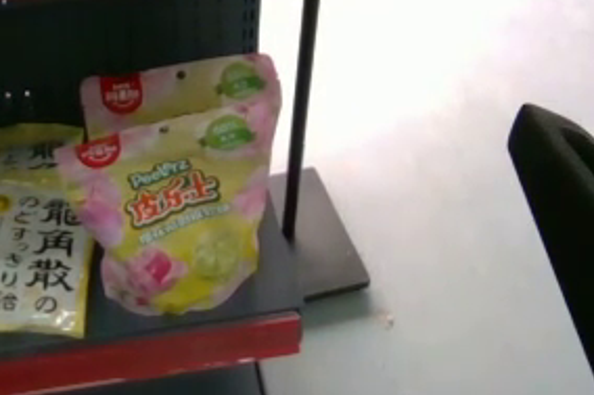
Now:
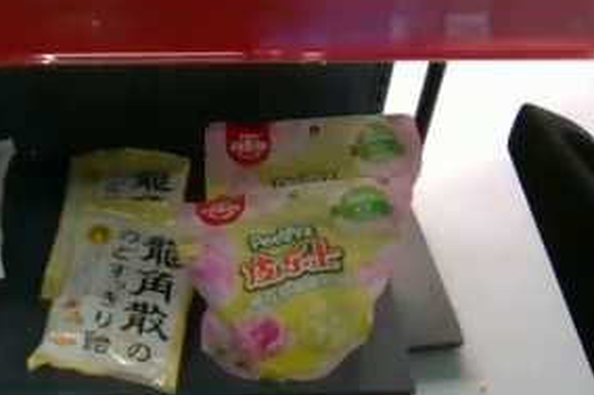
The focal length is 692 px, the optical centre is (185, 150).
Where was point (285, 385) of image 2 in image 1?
[186, 317]
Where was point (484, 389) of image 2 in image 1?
[391, 323]
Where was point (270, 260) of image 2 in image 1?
[153, 196]
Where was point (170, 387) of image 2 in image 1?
[78, 332]
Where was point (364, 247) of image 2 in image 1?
[236, 175]
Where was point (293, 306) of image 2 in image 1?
[180, 238]
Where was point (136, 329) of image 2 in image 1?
[42, 284]
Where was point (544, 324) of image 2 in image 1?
[442, 258]
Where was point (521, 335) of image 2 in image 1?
[422, 270]
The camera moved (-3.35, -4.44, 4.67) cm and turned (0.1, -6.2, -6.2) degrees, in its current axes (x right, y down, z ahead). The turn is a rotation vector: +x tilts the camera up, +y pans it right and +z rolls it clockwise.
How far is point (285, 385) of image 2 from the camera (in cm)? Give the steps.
Match in image 1: (186, 317)
Lens distortion: small
With the camera's turn undone = (186, 317) rotated by (-0.1, 6.2, 6.2) degrees = (243, 322)
Disparity in y = 322 − 385 = -63 px
Pixels from centre = 322 − 150 = 172 px
Depth = (focal length × move down − pixels from centre × move ahead) / disparity = (692 × (-4.44) − 172 × 4.67) / (-63) = (-3072.48 − 803.24) / (-63) = -3875.72 / (-63) = 61.5 cm
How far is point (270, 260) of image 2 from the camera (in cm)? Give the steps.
Match in image 1: (153, 196)
Lens distortion: small
With the camera's turn undone = (153, 196) rotated by (-0.1, 6.2, 6.2) degrees = (223, 198)
Disparity in y = 198 − 260 = -62 px
Pixels from centre = 198 − 150 = 48 px
Depth = (focal length × move down − pixels from centre × move ahead) / disparity = (692 × (-4.44) − 48 × 4.67) / (-62) = (-3072.48 − 224.16) / (-62) = -3296.64 / (-62) = 53.2 cm
